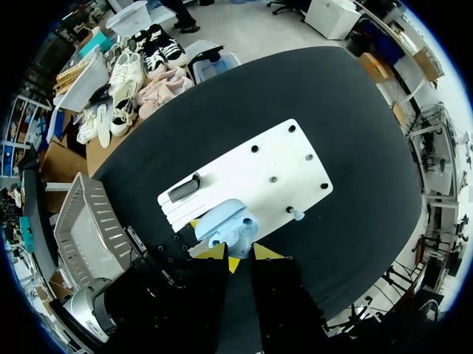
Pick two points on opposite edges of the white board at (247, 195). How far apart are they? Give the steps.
Real span ≈ 16.0 cm
Edges: (223, 154), (269, 233)
Span in pixels = √((269 - 223)² + (233 - 154)²) = 91 px
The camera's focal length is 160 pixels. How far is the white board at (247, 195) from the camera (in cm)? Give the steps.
Distance from the camera = focal length · real span / span in pixels = 160 · 16.0 / 91 = 28.1 cm
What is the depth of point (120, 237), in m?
0.251
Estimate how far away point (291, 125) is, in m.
0.263
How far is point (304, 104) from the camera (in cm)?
27.1
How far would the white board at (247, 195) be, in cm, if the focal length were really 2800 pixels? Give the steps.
Distance from the camera = focal length · real span / span in pixels = 2800 · 16.0 / 91 = 492.3 cm
